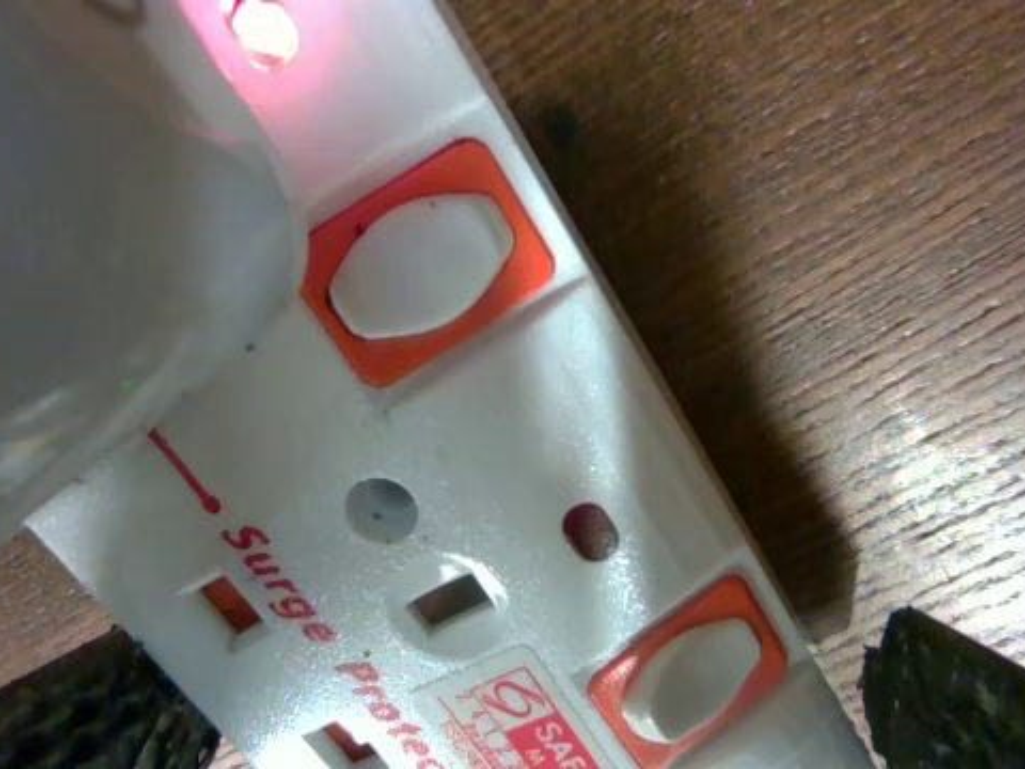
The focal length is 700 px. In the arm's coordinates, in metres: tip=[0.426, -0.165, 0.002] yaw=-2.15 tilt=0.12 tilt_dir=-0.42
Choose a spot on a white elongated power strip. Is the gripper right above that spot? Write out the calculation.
White elongated power strip: pixel (413, 545)
Where the gripper would land: (549, 636)
Gap right in the picture ≈ -0.014 m
Gap up in the picture ≈ 0.025 m
Picture right, in the arm's axes = (cos(yaw), sin(yaw)) = (cos(-2.15), sin(-2.15)) = (-0.547, -0.837)
Picture up, in the arm's axes = (-sin(yaw), cos(yaw)) = (0.837, -0.547)
Move = gap right * picture right + gap up * picture up = -0.014 * (-0.547, -0.837) + 0.025 * (0.837, -0.547) = (0.029, -0.002) m
Goal = tip + move = (0.426, -0.165) + (0.029, -0.002) = (0.455, -0.167) m
Distance to move = sqrt(0.029^2 + (-0.002)^2) = 0.029 m
Lined up (within 0.02 m)? 0.029 >= 0.02, so no
